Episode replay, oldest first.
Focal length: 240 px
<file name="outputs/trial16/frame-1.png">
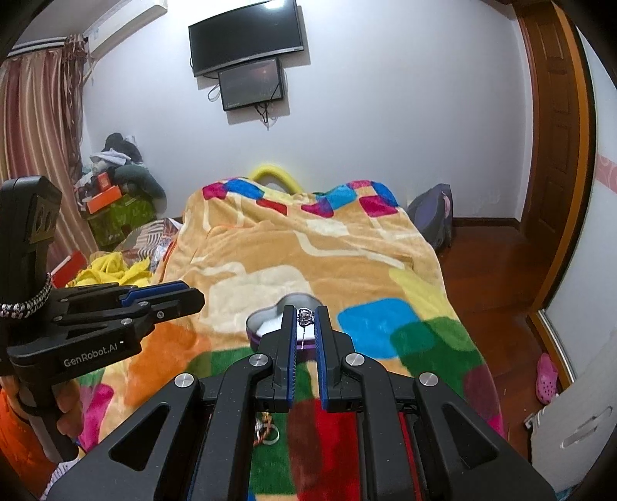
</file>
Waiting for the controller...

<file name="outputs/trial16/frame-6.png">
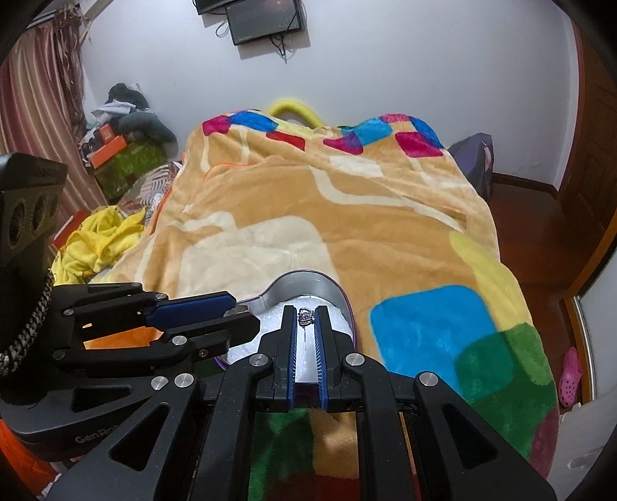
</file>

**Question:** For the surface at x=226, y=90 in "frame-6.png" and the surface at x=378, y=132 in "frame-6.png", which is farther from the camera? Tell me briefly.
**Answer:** The surface at x=226, y=90 in "frame-6.png" is deeper.

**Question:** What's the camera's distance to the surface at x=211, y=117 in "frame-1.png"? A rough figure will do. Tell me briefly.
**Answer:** Somewhere near 135 cm.

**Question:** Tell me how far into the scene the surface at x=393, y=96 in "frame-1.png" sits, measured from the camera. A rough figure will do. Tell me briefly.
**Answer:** Depth: 117 cm.

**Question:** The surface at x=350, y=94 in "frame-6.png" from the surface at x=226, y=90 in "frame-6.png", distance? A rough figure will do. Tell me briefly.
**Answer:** That's roughly 76 cm.

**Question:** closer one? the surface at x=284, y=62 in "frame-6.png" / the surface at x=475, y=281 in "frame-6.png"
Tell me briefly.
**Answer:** Closer: the surface at x=475, y=281 in "frame-6.png"

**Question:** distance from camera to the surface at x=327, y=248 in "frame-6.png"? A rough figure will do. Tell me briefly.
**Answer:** That's 24 cm.

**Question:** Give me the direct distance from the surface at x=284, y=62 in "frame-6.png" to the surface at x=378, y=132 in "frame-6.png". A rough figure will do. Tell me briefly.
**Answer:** It's about 92 cm.

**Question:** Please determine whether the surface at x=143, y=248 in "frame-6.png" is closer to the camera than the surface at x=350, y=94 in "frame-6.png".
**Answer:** yes

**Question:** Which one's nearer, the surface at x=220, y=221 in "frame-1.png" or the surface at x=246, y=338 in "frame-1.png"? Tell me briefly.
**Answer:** The surface at x=246, y=338 in "frame-1.png", I think.

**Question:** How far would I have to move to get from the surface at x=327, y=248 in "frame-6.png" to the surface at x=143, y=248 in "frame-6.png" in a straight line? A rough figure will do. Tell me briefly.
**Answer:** Close to 27 cm.

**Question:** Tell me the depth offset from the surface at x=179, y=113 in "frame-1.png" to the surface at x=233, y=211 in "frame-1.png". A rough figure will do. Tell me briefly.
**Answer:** Depth difference is -61 cm.

